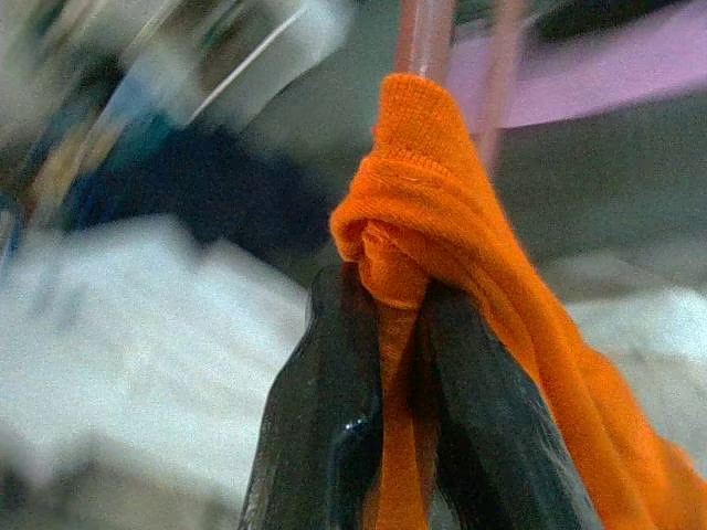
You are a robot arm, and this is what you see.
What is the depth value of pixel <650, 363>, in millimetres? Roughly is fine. approx. 843 mm
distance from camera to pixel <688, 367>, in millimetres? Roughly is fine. approx. 810 mm
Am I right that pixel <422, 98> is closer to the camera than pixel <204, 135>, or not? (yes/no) yes
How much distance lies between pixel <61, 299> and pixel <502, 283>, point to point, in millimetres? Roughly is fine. approx. 724 mm
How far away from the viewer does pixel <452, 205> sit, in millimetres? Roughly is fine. approx. 72 mm
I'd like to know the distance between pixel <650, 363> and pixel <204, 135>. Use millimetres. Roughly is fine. approx. 925 mm
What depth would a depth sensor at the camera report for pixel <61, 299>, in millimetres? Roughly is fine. approx. 643 mm
